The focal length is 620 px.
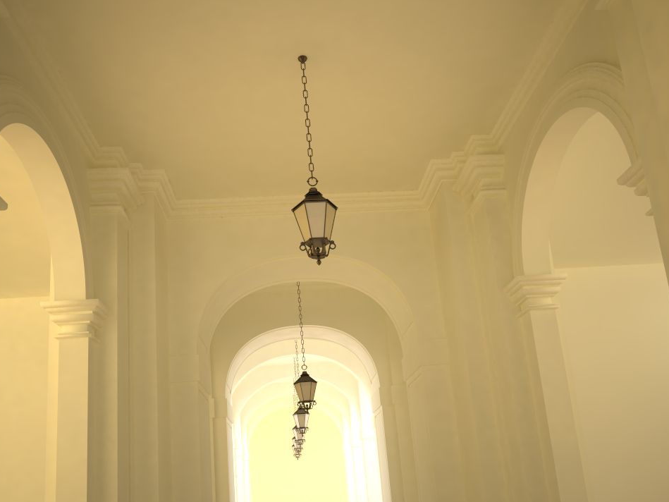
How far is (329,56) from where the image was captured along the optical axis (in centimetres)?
757

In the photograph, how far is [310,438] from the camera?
3487 centimetres

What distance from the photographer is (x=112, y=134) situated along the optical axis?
863cm

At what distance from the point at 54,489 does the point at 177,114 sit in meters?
4.95

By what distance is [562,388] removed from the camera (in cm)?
775

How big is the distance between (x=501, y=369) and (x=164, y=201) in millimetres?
5773

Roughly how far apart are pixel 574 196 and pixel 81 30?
877cm

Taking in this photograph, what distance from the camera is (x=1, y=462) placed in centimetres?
1299

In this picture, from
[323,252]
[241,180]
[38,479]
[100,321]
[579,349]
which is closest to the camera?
[323,252]

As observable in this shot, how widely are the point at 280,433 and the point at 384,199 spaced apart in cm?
2692

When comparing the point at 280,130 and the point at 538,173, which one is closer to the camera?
the point at 538,173

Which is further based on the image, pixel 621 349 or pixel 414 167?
pixel 621 349

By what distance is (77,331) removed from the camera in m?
7.62

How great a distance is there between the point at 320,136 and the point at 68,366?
15.0 feet

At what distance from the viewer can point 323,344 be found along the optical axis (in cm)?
1983

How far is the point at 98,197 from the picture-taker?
28.6 ft

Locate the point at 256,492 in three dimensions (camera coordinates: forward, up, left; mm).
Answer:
(33506, -13622, 4421)

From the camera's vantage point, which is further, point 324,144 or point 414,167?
point 414,167

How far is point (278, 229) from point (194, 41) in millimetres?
3974

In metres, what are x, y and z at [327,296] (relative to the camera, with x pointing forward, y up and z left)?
(14.96, -1.10, 0.17)

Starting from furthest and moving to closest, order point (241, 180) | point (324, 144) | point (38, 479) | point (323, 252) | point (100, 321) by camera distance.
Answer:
1. point (38, 479)
2. point (241, 180)
3. point (324, 144)
4. point (100, 321)
5. point (323, 252)

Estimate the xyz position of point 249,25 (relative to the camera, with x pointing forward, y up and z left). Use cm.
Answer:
(702, 237, 91)

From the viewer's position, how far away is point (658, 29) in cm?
450
